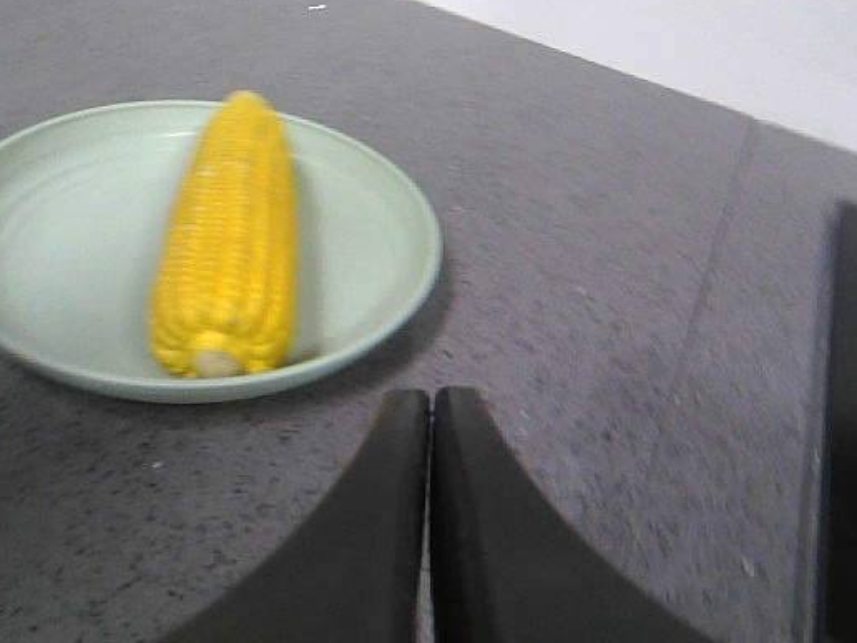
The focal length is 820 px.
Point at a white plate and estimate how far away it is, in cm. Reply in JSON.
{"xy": [45, 230], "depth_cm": 31.9}
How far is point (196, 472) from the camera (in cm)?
25.0
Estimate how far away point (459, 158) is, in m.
0.435
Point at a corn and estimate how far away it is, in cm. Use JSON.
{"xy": [223, 303], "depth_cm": 27.2}
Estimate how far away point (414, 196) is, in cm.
36.1
